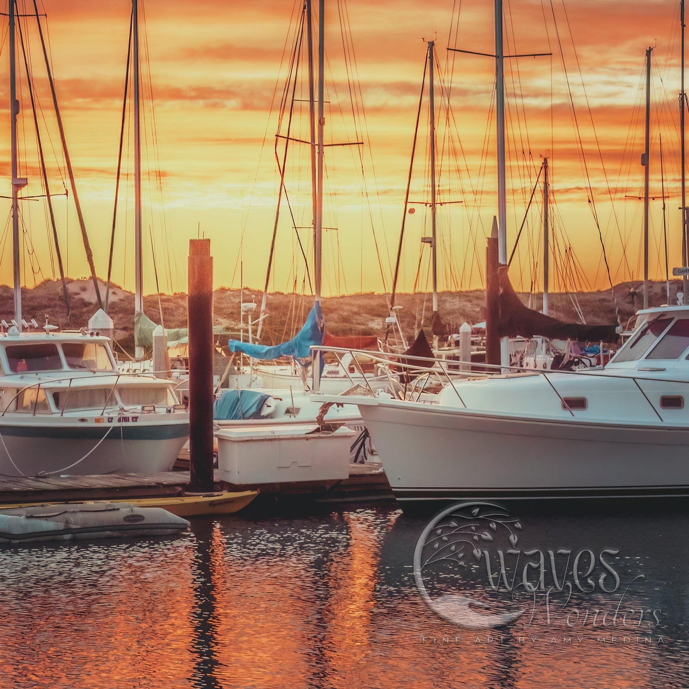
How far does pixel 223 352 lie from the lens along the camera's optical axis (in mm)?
28172

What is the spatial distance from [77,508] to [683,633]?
28.1ft

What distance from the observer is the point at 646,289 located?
3425 cm

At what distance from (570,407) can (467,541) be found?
301 cm

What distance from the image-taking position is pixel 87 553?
1402 centimetres

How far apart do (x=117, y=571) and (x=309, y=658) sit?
13.2 ft

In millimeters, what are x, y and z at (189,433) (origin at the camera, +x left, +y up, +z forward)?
(2561, -1465, 16859)

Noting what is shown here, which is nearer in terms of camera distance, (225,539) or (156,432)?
(225,539)

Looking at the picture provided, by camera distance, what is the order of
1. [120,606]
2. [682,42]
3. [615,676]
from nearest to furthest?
[615,676] → [120,606] → [682,42]

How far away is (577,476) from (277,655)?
25.6 ft

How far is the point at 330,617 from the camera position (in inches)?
446

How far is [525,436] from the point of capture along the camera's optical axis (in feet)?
52.4

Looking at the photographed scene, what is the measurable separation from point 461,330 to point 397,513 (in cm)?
1038

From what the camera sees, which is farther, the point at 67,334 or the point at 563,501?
the point at 67,334

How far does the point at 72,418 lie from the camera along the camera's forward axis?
17375 millimetres

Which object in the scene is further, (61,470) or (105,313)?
(105,313)

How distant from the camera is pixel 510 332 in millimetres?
20125

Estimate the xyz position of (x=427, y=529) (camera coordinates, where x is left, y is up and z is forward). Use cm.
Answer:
(-123, -276, 1519)

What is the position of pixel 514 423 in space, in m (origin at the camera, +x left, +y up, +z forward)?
(-2.64, -1.22, 15.82)

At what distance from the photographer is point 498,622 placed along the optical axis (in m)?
11.0

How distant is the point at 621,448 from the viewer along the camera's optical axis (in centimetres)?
1628

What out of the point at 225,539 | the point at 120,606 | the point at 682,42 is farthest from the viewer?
the point at 682,42

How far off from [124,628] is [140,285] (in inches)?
671
